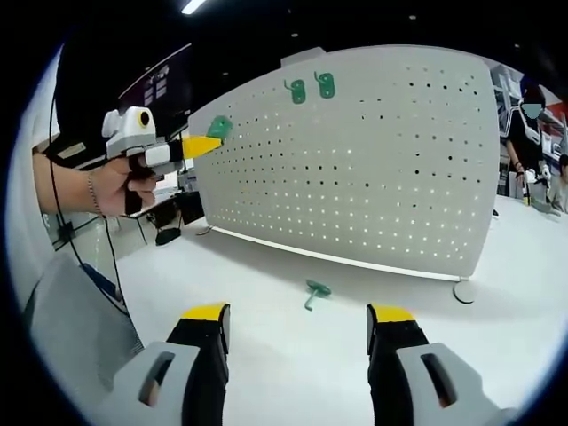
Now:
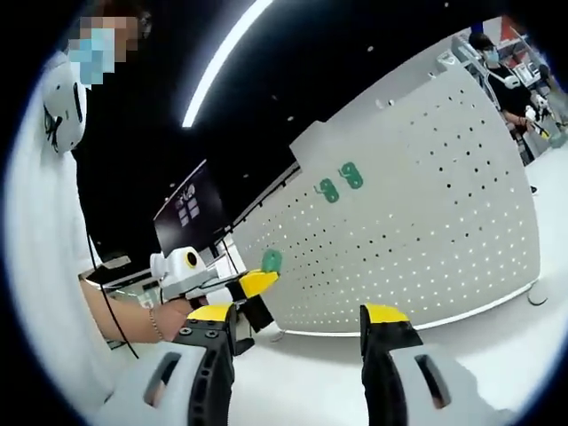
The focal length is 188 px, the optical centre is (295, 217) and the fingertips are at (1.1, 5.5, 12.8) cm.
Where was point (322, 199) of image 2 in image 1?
[288, 96]
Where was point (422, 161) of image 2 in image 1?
[401, 118]
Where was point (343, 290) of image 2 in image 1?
[278, 205]
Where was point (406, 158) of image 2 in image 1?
[387, 100]
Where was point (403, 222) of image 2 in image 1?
[358, 157]
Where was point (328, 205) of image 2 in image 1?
[292, 105]
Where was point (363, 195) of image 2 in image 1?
[330, 109]
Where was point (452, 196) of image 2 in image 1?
[415, 164]
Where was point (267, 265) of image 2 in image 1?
[213, 129]
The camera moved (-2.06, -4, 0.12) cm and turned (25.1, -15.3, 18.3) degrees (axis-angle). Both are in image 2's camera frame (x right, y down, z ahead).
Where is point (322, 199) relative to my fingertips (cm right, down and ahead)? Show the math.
In image 1: (288, 96)
Lens distortion: too large to triangulate
Depth ≈ 33.9 cm
Right of the camera ≈ 5.0 cm
Down from the camera ≈ -3.4 cm
Offset = (right, down, depth) − fingertips = (5.0, -3.4, 33.9) − (1.1, 5.5, 12.8) = (3.9, -8.9, 21.1) cm
Would closing now pinch that exact spot? no
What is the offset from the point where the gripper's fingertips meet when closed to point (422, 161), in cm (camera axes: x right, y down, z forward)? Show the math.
In image 1: (401, 118)
Lens distortion: too large to triangulate
Depth ≈ 21.4 cm
Right of the camera ≈ 18.0 cm
Down from the camera ≈ -7.9 cm
Offset = (right, down, depth) − fingertips = (18.0, -7.9, 21.4) − (1.1, 5.5, 12.8) = (16.9, -13.4, 8.6) cm
Would closing now pinch that exact spot? no
